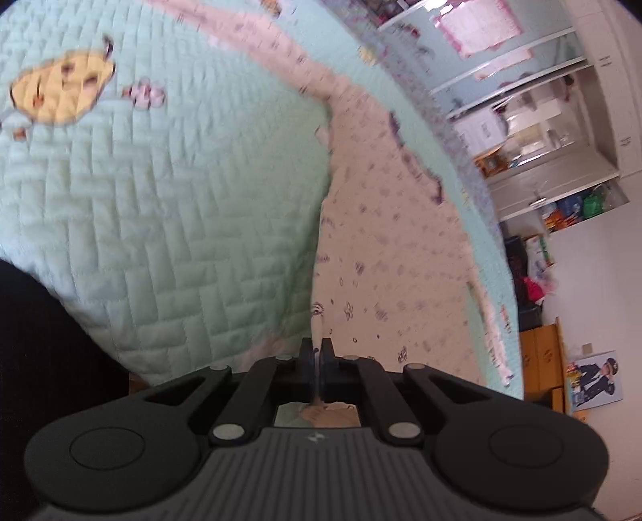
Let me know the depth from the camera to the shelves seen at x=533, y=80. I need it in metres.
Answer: 1.555m.
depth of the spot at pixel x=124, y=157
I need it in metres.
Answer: The camera is 0.150m from the spot at pixel x=124, y=157.
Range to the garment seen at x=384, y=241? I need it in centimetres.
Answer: It's about 35.1cm away.
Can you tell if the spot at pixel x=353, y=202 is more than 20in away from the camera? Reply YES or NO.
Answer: NO.
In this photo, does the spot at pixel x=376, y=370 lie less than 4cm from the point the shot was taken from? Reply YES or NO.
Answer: NO.
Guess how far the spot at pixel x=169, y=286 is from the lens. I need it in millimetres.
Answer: The depth is 154mm.
